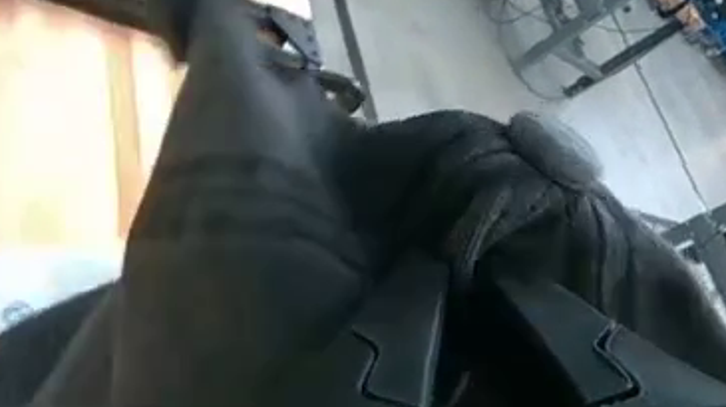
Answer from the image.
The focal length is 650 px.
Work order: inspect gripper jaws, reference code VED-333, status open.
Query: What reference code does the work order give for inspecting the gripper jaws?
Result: VED-333
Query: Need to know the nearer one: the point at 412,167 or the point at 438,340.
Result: the point at 438,340
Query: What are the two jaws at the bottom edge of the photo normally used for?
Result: Gripping and picking things up
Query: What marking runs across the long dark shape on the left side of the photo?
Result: Darker bands or stripes
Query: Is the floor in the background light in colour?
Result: Yes, the floor is a light grey or whitish colour.
